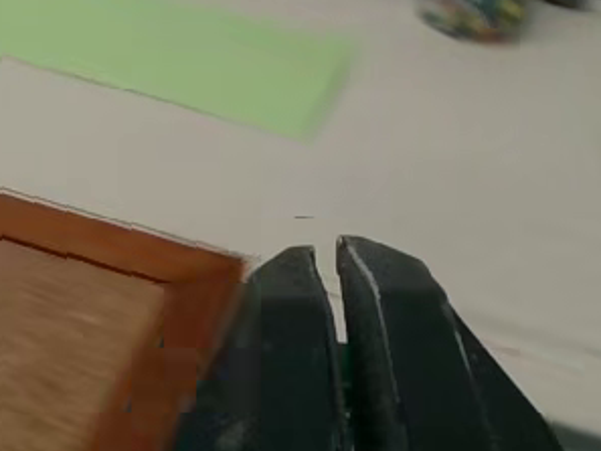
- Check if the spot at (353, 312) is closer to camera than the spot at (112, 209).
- Yes.
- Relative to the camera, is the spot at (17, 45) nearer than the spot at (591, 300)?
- No.
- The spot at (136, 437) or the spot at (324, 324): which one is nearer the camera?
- The spot at (324, 324).
